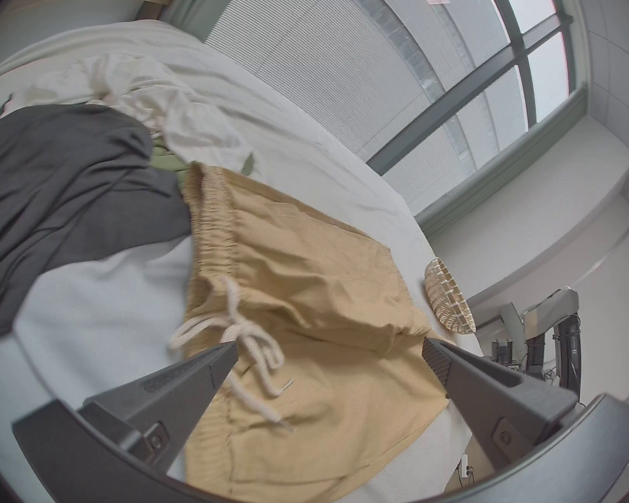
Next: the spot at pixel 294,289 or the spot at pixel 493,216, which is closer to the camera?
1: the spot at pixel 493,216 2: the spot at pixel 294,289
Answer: 2: the spot at pixel 294,289
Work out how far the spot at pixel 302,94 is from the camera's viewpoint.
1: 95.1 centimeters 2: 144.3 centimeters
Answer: 1: 95.1 centimeters
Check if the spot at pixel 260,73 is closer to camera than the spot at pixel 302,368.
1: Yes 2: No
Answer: 2: No
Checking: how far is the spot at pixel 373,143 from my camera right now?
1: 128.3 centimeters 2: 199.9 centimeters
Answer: 1: 128.3 centimeters
